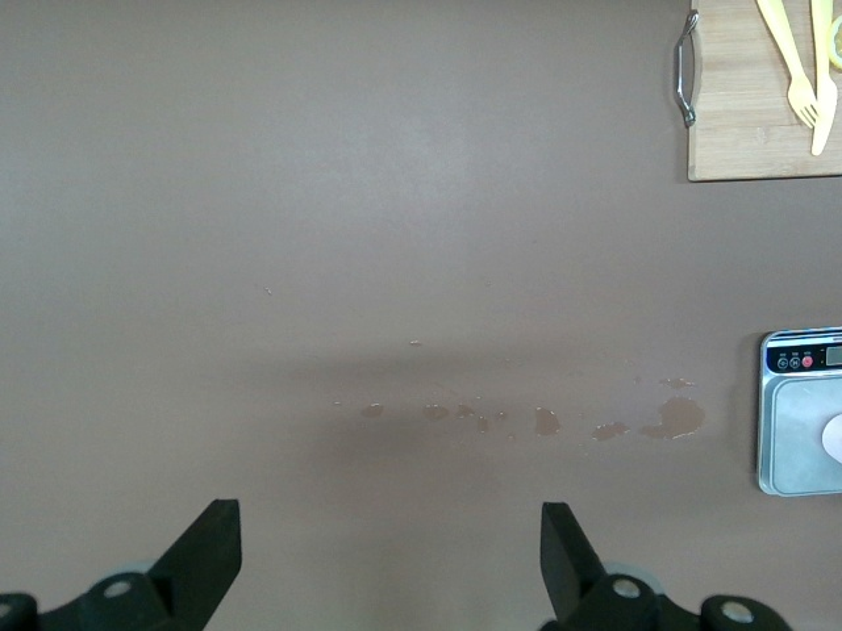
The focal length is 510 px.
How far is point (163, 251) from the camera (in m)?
0.575
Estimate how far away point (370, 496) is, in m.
0.625
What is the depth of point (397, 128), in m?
0.559
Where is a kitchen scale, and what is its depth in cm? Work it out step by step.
Position in the image: (799, 437)
Edge pixels: (799, 330), (799, 494)
Size in the image = 494 - 330 = 164 px
Physical size ~ 19.5 cm
Depth = focal length * physical size / size in the image = 510 * 19.5 / 164 = 60.6 cm
